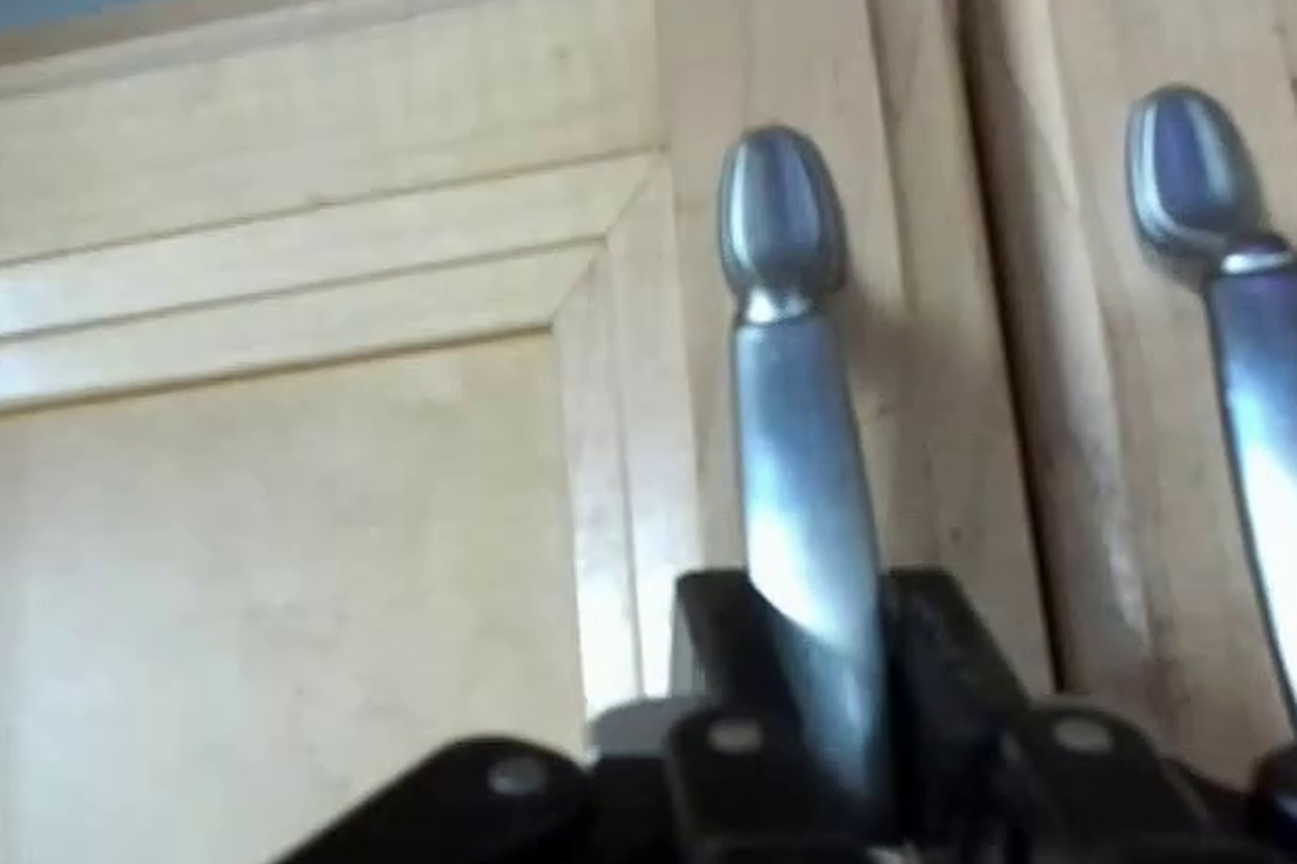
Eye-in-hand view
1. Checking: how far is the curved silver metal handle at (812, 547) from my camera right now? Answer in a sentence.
The depth of the curved silver metal handle at (812, 547) is 16.2 cm.
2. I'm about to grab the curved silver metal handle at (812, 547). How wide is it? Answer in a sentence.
The curved silver metal handle at (812, 547) has a width of 1.4 cm.
